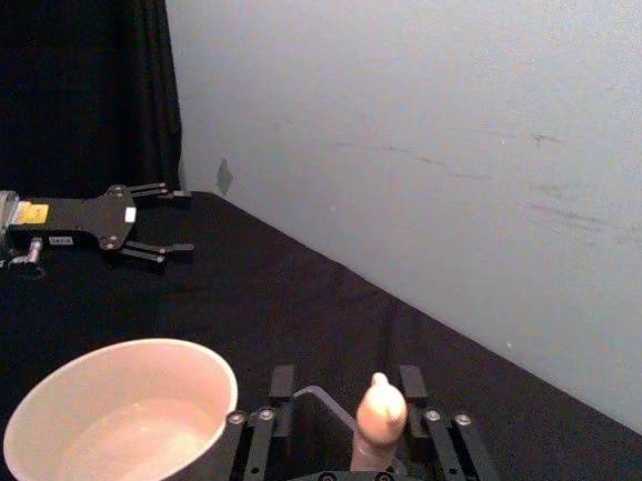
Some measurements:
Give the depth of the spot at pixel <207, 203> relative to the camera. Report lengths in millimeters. 852
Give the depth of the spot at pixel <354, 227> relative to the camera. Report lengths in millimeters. 593
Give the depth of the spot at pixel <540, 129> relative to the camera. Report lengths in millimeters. 373
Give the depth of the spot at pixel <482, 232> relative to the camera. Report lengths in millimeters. 440
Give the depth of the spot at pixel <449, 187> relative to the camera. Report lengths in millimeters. 460
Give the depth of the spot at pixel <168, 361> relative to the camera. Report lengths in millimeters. 328
